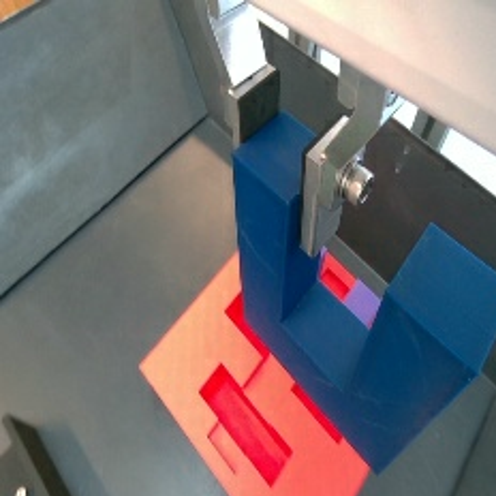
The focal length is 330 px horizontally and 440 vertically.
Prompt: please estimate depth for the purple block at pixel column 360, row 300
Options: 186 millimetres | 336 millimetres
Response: 336 millimetres

